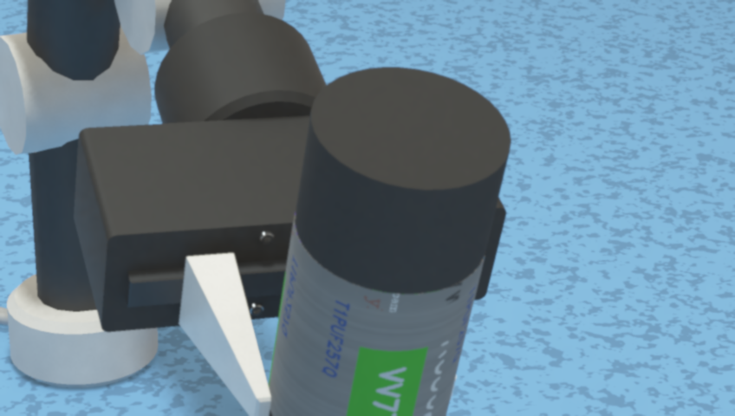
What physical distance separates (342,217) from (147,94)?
0.329m

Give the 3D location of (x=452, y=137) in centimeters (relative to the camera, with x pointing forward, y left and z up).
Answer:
(55.1, -2.5, 2.1)

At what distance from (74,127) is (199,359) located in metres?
0.143

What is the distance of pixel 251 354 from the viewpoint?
62.3cm

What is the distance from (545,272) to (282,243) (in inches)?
14.87

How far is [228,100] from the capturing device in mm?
697

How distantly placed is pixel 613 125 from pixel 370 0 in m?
0.304

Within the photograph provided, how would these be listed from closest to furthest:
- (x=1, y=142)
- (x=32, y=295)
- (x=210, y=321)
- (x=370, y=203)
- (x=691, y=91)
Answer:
(x=370, y=203)
(x=210, y=321)
(x=32, y=295)
(x=1, y=142)
(x=691, y=91)

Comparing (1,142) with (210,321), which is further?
(1,142)

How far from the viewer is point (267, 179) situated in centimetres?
67.3

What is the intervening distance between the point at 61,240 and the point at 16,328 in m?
0.052

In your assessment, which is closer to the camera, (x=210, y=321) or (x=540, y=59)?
(x=210, y=321)

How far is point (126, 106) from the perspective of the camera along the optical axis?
0.853 m

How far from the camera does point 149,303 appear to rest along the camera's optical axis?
65.4 cm

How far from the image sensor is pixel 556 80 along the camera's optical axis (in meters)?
1.296

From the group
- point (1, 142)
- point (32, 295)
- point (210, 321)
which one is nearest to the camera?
point (210, 321)

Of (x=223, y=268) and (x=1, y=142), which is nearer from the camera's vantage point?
(x=223, y=268)

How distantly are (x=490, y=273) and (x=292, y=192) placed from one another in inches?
3.34

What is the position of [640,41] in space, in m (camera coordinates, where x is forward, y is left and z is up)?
(1.375, -0.201, 0.123)

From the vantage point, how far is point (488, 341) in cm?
94.3

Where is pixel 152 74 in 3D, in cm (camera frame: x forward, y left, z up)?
(129.5, 14.8, 9.3)

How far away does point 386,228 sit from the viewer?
54.0 centimetres

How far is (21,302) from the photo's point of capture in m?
0.898
